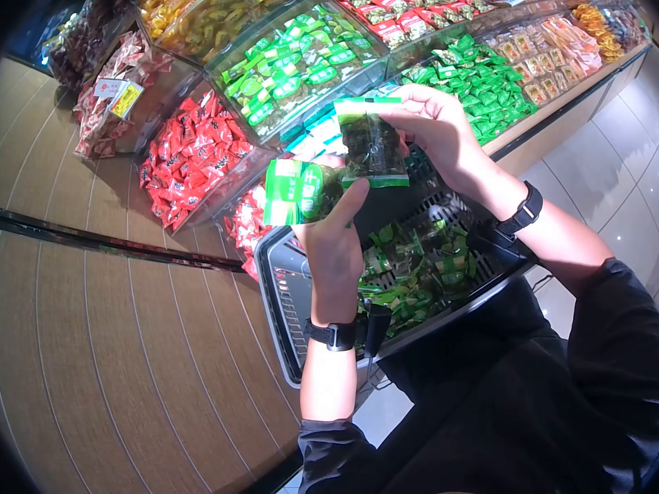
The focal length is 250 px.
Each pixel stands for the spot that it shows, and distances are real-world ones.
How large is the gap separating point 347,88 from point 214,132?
0.969 feet

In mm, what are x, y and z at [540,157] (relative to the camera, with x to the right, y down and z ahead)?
(1018, -438, 849)

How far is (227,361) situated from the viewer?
0.459 m

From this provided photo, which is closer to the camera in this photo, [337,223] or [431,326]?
[337,223]

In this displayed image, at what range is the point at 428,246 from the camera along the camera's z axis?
1.880 ft

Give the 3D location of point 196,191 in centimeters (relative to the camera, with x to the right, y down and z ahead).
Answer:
(-27.4, -11.4, 46.0)

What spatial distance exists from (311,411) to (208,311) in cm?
31.8

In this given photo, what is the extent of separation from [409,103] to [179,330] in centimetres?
51.9

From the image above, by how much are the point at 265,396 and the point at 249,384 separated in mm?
46

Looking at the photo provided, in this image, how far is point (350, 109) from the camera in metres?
0.228

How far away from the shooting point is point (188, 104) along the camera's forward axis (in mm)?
408

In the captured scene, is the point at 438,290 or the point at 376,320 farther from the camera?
the point at 438,290

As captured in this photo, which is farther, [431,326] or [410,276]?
[410,276]

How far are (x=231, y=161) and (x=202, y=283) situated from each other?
0.281 m

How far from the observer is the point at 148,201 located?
1.605 feet

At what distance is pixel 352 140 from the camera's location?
0.775 ft

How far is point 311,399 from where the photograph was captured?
306 millimetres

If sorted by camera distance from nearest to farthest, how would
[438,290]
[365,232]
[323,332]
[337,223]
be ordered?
[337,223] < [323,332] < [438,290] < [365,232]

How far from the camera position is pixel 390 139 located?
23.6cm

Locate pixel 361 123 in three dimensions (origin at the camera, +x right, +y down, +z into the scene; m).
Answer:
(0.031, -0.126, 0.235)

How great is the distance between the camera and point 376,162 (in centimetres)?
23.7

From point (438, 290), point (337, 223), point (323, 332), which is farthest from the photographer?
point (438, 290)

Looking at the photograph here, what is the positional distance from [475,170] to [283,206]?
195 mm
